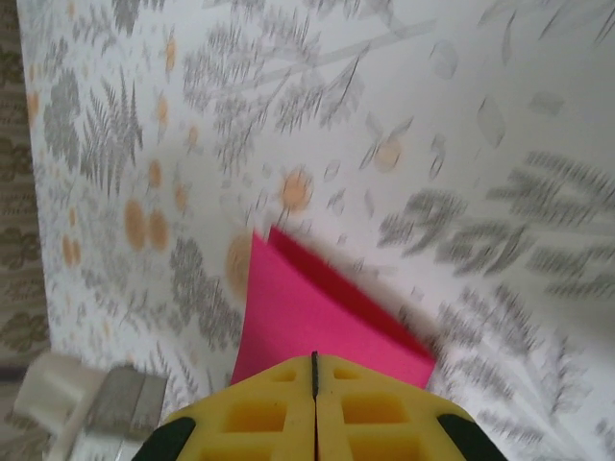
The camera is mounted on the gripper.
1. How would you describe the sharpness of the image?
Slightly soft and blurry.
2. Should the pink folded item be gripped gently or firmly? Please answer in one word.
Gently.
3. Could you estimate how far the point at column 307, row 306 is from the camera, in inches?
6.3
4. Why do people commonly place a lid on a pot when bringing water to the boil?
A lid traps heat and steam, so the water boils sooner.
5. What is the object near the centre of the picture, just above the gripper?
It is a bright pink folded piece of what looks like paper.
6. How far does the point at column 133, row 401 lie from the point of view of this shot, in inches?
5.2
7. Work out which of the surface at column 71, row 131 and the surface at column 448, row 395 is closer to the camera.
surface at column 448, row 395
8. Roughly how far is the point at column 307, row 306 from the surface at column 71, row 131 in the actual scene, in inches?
14.1
